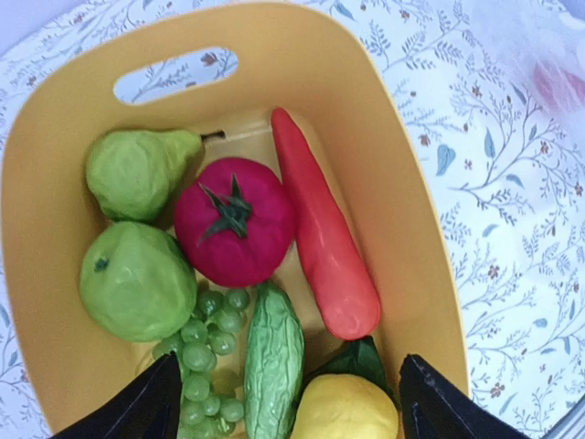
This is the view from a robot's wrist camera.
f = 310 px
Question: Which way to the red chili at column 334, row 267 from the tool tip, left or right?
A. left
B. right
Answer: B

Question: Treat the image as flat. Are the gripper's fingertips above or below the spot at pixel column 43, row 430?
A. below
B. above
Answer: B

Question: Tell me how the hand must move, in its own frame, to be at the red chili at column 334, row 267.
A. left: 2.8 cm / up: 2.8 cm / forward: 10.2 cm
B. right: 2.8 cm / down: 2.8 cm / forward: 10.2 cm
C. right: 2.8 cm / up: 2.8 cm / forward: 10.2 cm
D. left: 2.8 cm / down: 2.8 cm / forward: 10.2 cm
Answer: B

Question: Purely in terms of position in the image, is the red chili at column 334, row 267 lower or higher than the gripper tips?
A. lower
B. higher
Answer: B

